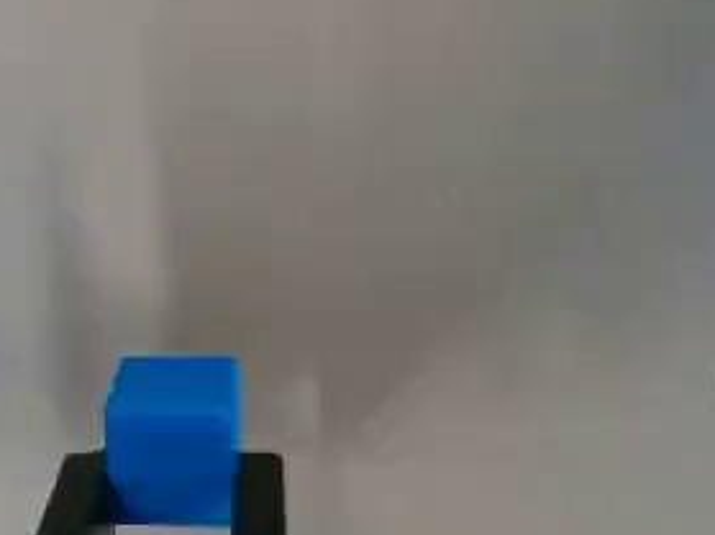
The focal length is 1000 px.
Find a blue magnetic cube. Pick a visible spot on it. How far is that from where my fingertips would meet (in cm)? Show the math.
Where the fingertips would meet: pixel (179, 497), depth ≈ 15.6 cm
Blue magnetic cube: pixel (175, 428), depth ≈ 14.2 cm
Forward = object depth − fingertip depth = 14.2 − 15.6 = -1.4 cm
Right of the fingertips ≈ 0.0 cm
Down from the fingertips ≈ -1.5 cm
Distance = √(forward² + right² + down²) = √((-1.4)² + 0.0² + (-1.5)²) = 2.1 cm
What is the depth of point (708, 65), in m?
0.179
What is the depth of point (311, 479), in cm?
19.0
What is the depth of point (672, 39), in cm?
17.9
